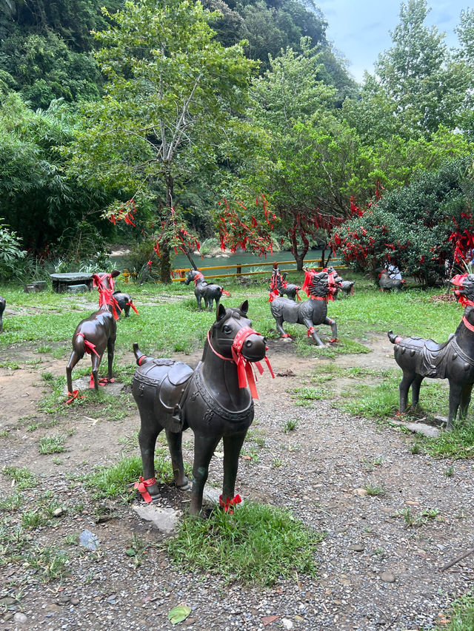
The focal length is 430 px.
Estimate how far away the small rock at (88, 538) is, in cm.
267.6
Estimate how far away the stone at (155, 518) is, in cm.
286.3
